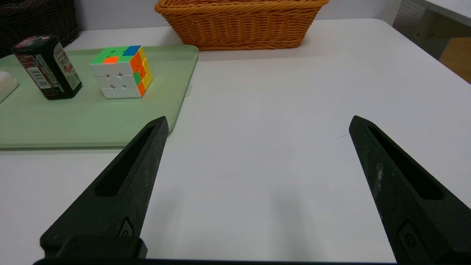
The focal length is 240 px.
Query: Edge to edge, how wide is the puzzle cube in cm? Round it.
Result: Approximately 8 centimetres.
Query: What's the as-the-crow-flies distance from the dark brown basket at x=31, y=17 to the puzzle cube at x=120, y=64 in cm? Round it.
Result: ~28 centimetres
